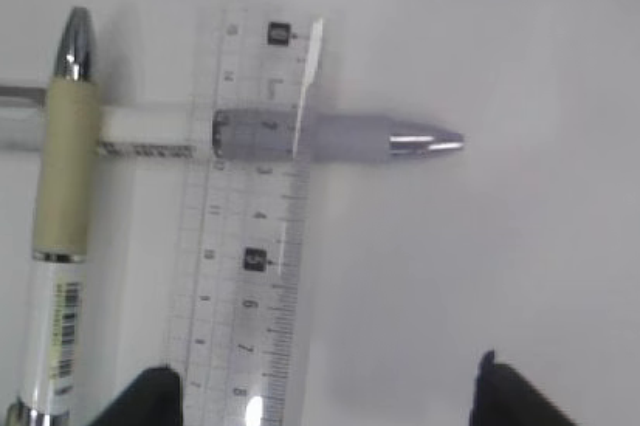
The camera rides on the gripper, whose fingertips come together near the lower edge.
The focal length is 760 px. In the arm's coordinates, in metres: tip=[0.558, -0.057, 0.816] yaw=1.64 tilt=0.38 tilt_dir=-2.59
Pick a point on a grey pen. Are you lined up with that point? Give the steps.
Grey pen: at (149, 132)
Spot straight below the gripper: (367, 350)
Gap right in the image ≈ -0.050 m
Gap up in the image ≈ 0.051 m
Image right, in the arm's axes = (cos(yaw), sin(yaw)) = (cos(1.64), sin(1.64)) = (-0.069, 0.998)
Image up, in the arm's axes = (-sin(yaw), cos(yaw)) = (-0.998, -0.069)
Move = gap right · image right + gap up · image up = -0.050 · (-0.069, 0.998) + 0.051 · (-0.998, -0.069) = (-0.047, -0.053) m
Target = tip + move = (0.558, -0.057) + (-0.047, -0.053) = (0.511, -0.110) m
Distance to move = √((-0.047)² + (-0.053)²) = 0.071 m
Lined up (within 0.02 m)? 0.071 ≥ 0.02, so no
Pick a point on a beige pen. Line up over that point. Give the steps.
Beige pen: at (59, 231)
Spot straight below the gripper: (367, 350)
Gap right in the image ≈ -0.064 m
Gap up in the image ≈ 0.028 m
Image right, in the arm's axes = (cos(yaw), sin(yaw)) = (cos(1.64), sin(1.64)) = (-0.069, 0.998)
Image up, in the arm's axes = (-sin(yaw), cos(yaw)) = (-0.998, -0.069)
Move = gap right · image right + gap up · image up = -0.064 · (-0.069, 0.998) + 0.028 · (-0.998, -0.069) = (-0.024, -0.066) m
Target = tip + move = (0.558, -0.057) + (-0.024, -0.066) = (0.534, -0.123) m
Distance to move = √((-0.024)² + (-0.066)²) = 0.070 m
Lined up before the move (within 0.02 m)? 0.070 ≥ 0.02, so no
